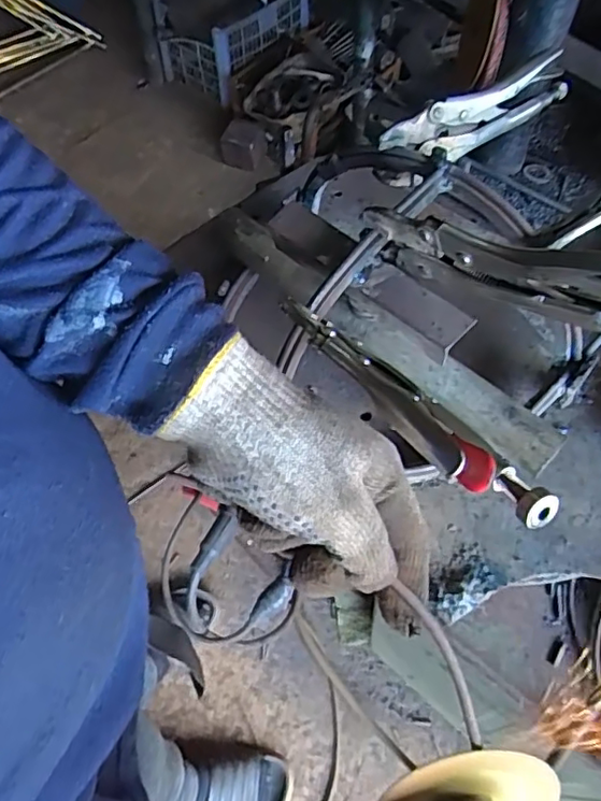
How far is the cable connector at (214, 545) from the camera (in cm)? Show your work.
Edge pixels: (229, 506), (191, 574)
Actual span ≈ 10.6 cm
Span in pixels = √((229 - 191)² + (574 - 506)²) = 78 px
Focal length ≈ 620 px
Depth = focal length · actual span / span in pixels = 620 · 10.6 / 78 = 84.3 cm
